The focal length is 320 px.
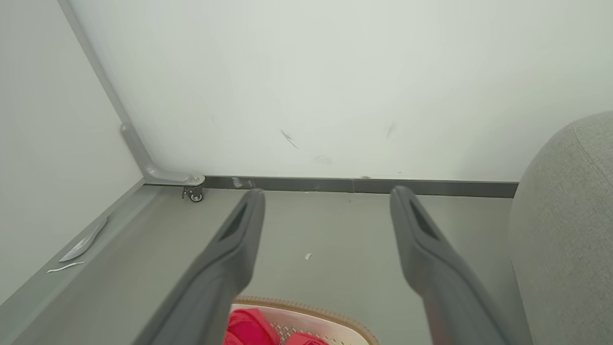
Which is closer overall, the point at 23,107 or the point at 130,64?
the point at 23,107

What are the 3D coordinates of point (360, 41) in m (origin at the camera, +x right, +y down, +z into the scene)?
(0.106, -0.255, 0.633)

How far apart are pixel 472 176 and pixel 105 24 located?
0.935 m

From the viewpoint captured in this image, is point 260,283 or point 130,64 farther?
point 130,64

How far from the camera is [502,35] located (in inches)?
21.95

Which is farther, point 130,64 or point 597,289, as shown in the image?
point 130,64

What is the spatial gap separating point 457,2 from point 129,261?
0.906 meters

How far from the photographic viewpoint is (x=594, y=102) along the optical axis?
572 millimetres

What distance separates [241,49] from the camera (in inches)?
28.08

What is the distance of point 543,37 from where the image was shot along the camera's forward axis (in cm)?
54.1

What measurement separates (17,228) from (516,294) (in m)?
1.000

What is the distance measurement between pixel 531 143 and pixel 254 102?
0.614 metres

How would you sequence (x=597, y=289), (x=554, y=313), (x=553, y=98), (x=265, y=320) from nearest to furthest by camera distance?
(x=597, y=289) < (x=554, y=313) < (x=265, y=320) < (x=553, y=98)

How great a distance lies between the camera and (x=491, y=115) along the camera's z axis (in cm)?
64.1

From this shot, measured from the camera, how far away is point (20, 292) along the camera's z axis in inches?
26.29

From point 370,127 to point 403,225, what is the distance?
2.166 feet

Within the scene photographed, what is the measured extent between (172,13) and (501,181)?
824 mm

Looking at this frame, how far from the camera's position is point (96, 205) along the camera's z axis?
32.79 inches

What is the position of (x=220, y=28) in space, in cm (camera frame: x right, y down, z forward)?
(-18.4, -30.8, 69.9)

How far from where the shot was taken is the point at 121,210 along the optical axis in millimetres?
905

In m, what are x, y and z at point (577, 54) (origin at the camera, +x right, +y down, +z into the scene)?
(0.467, -0.204, 0.539)

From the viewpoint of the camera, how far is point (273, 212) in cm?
85.0

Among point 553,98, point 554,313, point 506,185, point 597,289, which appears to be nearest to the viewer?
point 597,289
